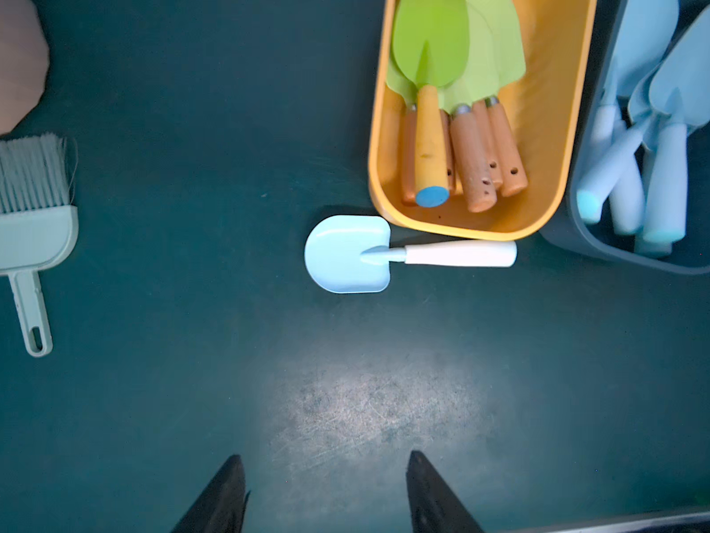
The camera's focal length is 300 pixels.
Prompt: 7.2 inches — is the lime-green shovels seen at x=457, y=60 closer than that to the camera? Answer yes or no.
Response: no

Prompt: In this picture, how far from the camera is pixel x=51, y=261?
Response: 10.3 inches

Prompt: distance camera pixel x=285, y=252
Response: 11.9 inches

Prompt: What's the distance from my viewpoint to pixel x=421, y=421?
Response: 12.9 inches

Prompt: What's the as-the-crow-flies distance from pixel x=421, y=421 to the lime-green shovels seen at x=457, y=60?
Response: 13.2 inches

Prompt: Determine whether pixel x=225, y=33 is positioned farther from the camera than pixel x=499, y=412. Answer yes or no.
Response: no

